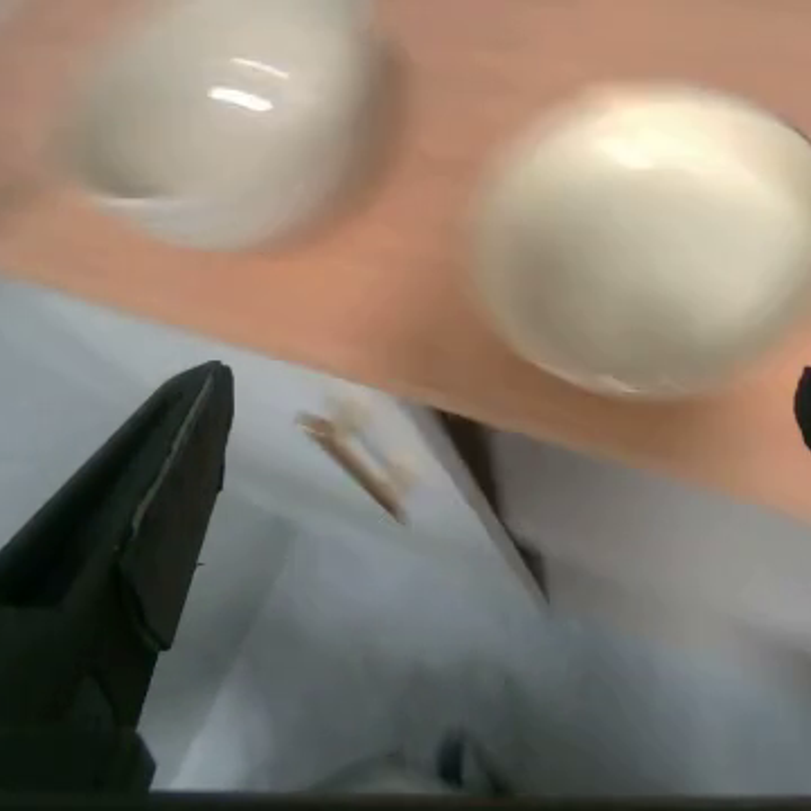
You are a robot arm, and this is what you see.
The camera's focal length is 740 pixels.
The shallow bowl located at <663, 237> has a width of 13.8 cm.
